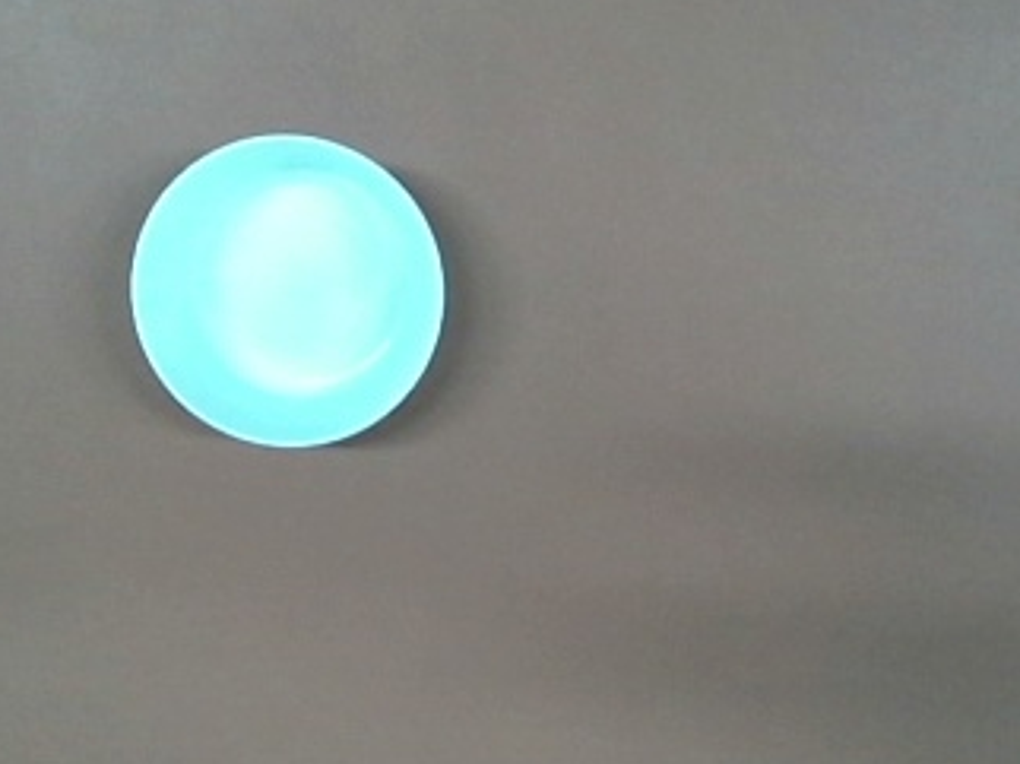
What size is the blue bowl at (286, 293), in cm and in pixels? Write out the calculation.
Real size ~ 12.3 cm
Edges: (288, 134), (288, 448)
Size in pixels = 448 - 134 = 314 px
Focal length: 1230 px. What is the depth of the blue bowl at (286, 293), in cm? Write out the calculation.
Depth = focal length * real size / size in pixels = 1230 * 12.3 / 314 = 48.2 cm
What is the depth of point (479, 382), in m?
0.514
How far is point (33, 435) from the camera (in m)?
0.522
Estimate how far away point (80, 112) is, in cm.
49.9
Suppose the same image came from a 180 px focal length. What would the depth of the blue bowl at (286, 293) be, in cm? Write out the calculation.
Depth = focal length * real size / size in pixels = 180 * 12.3 / 314 = 7.1 cm
